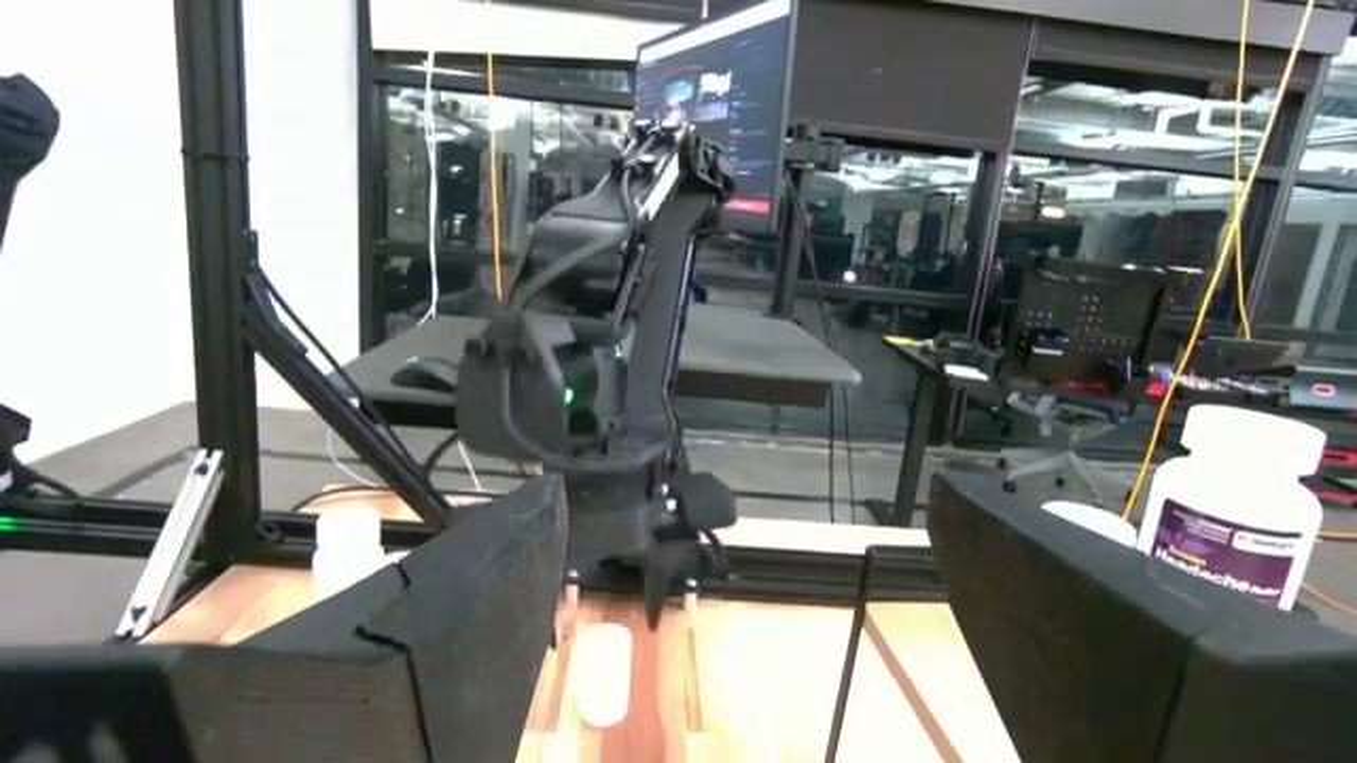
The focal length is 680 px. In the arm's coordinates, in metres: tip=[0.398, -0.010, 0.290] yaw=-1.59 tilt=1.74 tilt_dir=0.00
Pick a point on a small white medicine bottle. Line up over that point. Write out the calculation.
Small white medicine bottle: pixel (1232, 520)
Where the gripper would land: below the picture
Offset right in the picture ≈ 0.241 m
Offset up in the picture ≈ 0.183 m
Picture right, in the arm's axes = (cos(yaw), sin(yaw)) = (cos(-1.59), sin(-1.59)) = (-0.019, -1.000)
Picture up, in the arm's axes = (-sin(yaw), cos(yaw)) = (1.000, -0.019)
Move = offset right * picture right + offset up * picture up = 0.241 * (-0.019, -1.000) + 0.183 * (1.000, -0.019) = (0.178, -0.244) m
New position = tip + move = (0.398, -0.010) + (0.178, -0.244) = (0.576, -0.254) m
Distance to move = sqrt(0.178^2 + (-0.244)^2) = 0.302 m
Lined up before the move (within 0.02 m)? 0.302 >= 0.02, so no
